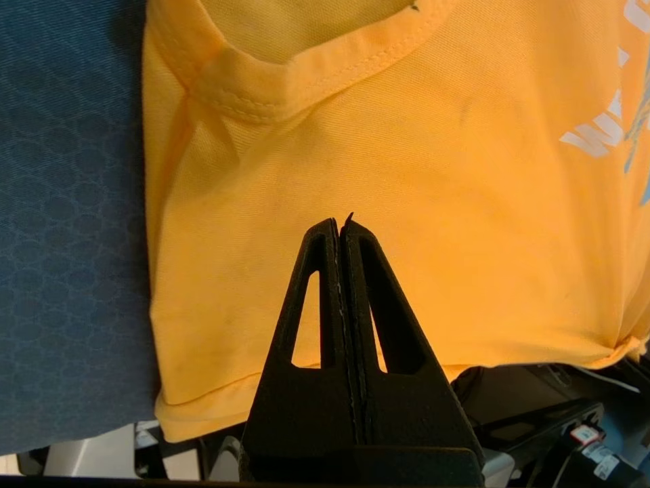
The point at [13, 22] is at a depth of 87 mm.
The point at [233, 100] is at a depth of 106 mm.
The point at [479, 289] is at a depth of 227 mm.
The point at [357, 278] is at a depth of 100 mm.
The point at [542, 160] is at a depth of 207 mm.
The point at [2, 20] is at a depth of 86 mm.
